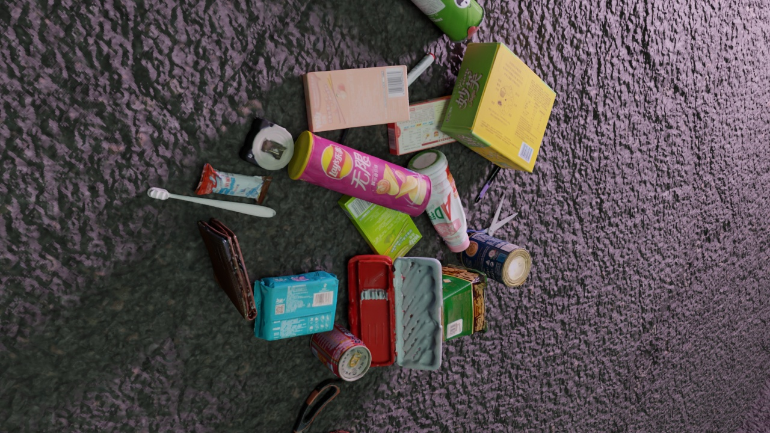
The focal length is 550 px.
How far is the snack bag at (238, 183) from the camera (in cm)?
75.9
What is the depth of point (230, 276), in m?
0.727
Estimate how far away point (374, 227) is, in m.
0.902
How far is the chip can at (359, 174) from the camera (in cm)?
82.2
